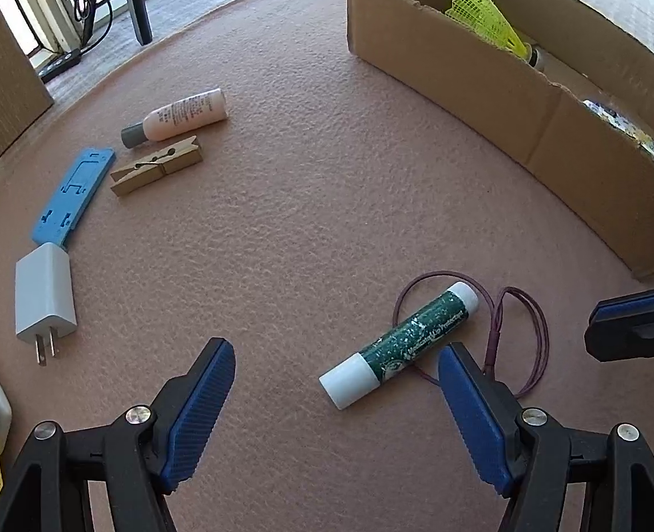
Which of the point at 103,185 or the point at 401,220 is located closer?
the point at 401,220

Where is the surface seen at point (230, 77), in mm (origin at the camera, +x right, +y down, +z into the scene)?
(-72, -136, 224)

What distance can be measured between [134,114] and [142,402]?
20.0 centimetres

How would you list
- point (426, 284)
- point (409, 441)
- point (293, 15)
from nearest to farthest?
point (409, 441), point (426, 284), point (293, 15)

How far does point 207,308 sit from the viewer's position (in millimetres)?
155

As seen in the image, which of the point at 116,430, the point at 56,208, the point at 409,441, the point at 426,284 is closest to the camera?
the point at 116,430

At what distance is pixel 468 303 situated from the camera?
13.8 centimetres

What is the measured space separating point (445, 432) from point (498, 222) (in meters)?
0.105

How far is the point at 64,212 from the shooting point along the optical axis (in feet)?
0.577

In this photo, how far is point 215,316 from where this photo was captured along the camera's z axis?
0.503 ft

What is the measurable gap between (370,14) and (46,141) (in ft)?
0.918

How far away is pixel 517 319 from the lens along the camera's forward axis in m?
0.144

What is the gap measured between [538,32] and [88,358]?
0.410 metres

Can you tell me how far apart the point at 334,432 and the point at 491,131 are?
17.7 centimetres

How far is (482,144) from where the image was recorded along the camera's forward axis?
0.608ft

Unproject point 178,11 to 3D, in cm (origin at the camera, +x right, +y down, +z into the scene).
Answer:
(-17.4, -28.9, 30.0)

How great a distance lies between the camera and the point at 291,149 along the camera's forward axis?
0.190 meters

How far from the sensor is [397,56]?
7.54 inches

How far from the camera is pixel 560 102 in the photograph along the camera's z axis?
0.124 meters

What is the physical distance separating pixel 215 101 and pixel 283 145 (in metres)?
0.052

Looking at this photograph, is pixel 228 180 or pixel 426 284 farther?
pixel 228 180

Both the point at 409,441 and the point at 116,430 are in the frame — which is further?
the point at 409,441

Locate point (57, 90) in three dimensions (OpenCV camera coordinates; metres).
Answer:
(-0.292, -0.183, 0.260)
